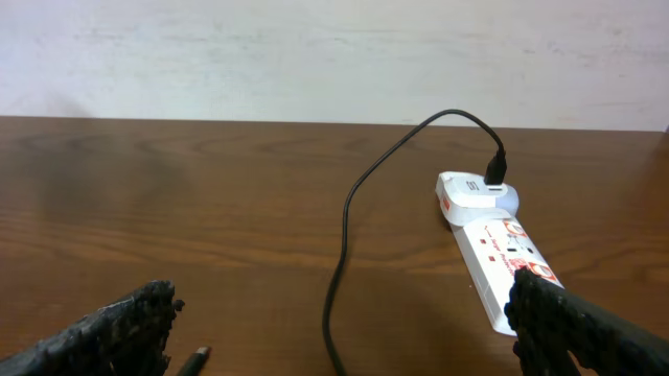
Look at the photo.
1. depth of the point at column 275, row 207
~39.7 centimeters
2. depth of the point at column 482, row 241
~31.2 centimeters
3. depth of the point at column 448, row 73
~54.3 centimeters
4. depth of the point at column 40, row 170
~46.7 centimeters
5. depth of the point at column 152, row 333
~8.1 centimeters
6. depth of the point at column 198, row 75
~56.8 centimeters
